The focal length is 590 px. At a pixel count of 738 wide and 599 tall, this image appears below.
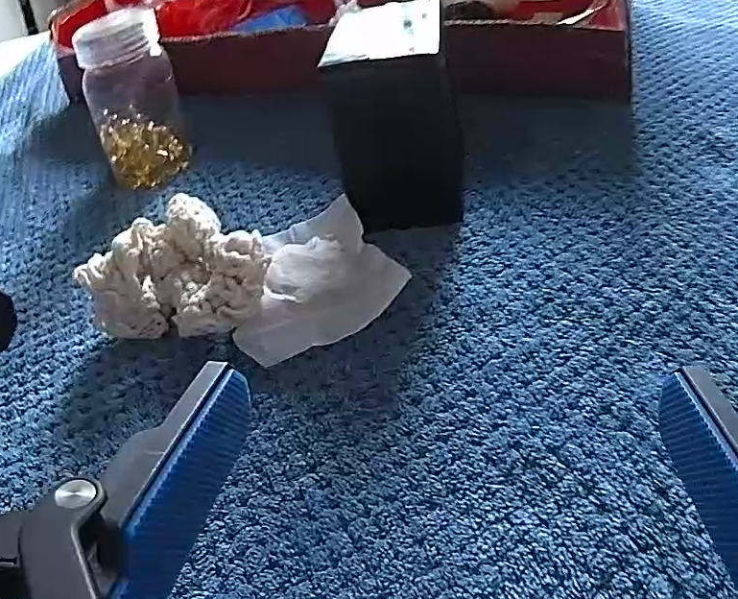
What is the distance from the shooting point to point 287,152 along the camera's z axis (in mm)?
267

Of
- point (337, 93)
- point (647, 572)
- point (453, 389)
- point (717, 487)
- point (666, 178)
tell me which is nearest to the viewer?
point (717, 487)

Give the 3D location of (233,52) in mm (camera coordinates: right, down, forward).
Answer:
(-75, -129, 292)

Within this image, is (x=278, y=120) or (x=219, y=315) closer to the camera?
(x=219, y=315)

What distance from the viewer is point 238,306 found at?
172 mm

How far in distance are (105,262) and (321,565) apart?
11.3 cm

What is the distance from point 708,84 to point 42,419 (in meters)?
0.338

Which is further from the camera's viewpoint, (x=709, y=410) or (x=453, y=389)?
(x=453, y=389)

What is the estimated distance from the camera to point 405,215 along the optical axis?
0.214 m

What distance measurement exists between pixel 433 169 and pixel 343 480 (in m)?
0.109

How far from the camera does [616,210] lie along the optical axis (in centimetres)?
20.5

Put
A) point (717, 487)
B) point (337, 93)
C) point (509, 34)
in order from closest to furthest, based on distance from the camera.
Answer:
point (717, 487) < point (337, 93) < point (509, 34)

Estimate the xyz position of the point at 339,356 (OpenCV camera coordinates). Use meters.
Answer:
(-0.009, 0.017, 0.177)

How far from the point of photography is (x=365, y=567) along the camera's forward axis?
12.9 cm

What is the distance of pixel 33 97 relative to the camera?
1.279 feet

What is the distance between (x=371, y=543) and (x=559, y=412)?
60mm

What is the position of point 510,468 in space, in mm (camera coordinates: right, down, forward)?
(34, 43, 141)

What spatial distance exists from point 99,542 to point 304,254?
13.4 centimetres

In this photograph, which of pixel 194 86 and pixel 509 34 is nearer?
pixel 509 34

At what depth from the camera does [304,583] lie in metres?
0.128

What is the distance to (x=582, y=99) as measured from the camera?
0.869ft

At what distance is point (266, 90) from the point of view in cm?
31.2

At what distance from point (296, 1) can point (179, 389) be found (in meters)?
0.365
